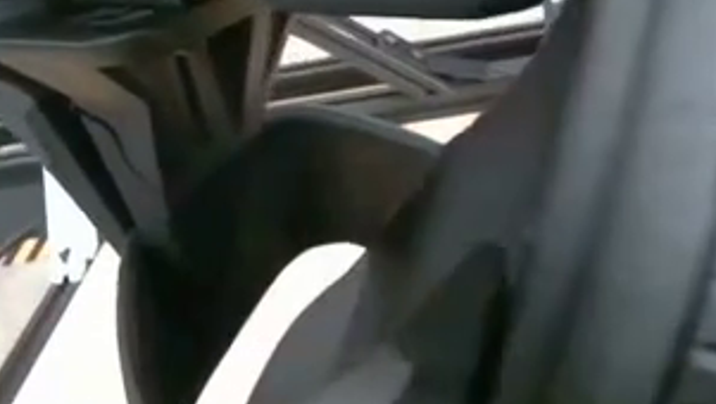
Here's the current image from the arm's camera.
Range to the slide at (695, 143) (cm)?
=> About 5.7 cm
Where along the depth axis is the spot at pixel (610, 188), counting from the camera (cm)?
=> About 6.1 cm
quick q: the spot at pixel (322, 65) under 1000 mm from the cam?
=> Yes
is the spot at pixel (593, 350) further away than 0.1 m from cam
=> No
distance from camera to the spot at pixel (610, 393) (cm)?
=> About 6.0 cm
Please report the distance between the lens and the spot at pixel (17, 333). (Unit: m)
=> About 0.492 m
